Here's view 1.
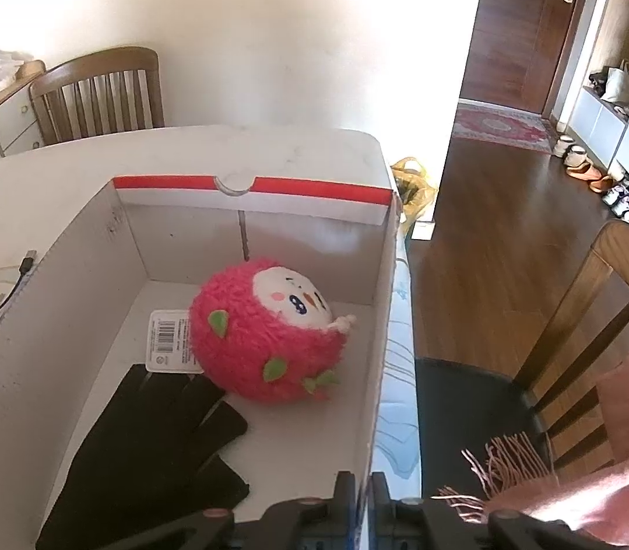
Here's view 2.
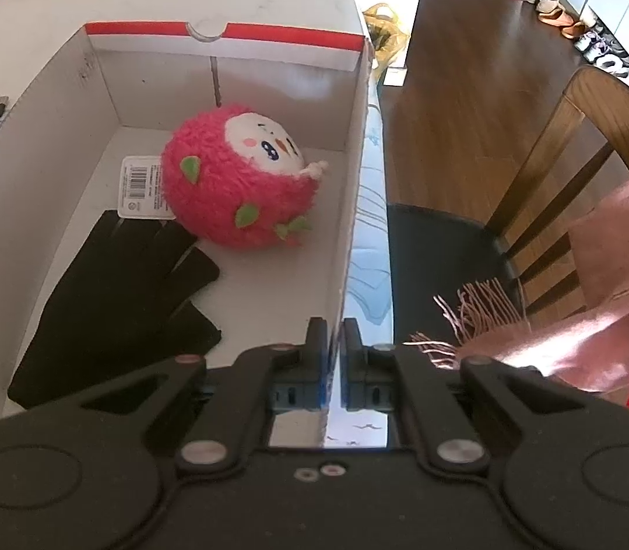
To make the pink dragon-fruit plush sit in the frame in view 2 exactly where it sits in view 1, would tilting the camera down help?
no

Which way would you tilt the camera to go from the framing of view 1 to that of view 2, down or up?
down

